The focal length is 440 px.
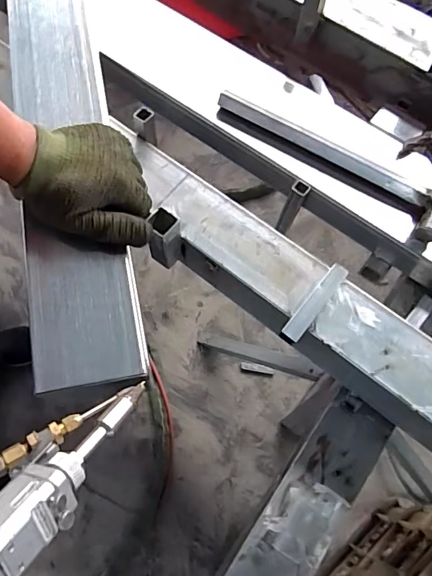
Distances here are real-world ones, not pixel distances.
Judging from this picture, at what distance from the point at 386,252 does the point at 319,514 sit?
0.345 metres

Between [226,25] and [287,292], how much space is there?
565 mm

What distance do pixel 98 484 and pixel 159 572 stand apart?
253 millimetres

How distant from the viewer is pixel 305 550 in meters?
0.498

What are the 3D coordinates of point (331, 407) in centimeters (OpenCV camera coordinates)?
(14.3, 15.2, 56.7)

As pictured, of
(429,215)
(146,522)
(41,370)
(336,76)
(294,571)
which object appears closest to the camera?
(41,370)

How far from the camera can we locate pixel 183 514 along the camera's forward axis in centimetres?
109.4

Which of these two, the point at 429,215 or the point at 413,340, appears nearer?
the point at 413,340

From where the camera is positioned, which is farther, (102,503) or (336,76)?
(102,503)

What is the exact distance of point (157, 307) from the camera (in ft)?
4.109

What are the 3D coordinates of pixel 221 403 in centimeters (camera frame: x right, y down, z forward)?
(1.1, 31.0, 117.6)

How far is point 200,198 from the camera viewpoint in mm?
553

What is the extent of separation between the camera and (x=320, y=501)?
0.520m

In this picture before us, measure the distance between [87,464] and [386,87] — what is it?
1.106 m

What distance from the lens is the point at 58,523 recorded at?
264mm

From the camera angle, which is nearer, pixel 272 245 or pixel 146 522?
pixel 272 245

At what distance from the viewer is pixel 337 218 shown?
61.6cm

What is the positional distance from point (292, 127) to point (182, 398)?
0.788m

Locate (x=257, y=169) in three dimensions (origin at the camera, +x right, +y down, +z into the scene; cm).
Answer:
(5.7, -16.9, 64.5)

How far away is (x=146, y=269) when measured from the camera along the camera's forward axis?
1.287 m

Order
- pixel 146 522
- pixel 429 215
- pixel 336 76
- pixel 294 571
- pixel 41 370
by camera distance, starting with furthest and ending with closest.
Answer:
pixel 146 522, pixel 336 76, pixel 429 215, pixel 294 571, pixel 41 370

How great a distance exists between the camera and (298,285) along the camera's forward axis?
514 millimetres

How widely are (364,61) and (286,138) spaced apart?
0.642 ft
